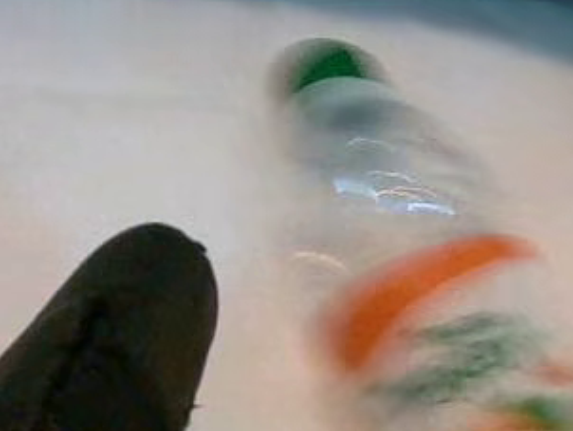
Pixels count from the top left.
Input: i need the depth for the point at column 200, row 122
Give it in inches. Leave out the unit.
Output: 9.8
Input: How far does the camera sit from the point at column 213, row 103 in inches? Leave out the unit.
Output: 9.9
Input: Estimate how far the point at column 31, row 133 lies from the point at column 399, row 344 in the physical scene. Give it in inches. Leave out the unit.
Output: 5.4
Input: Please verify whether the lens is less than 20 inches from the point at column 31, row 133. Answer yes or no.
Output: Yes
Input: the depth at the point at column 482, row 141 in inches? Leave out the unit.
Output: 9.2
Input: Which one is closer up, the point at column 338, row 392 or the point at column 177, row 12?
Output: point at column 338, row 392
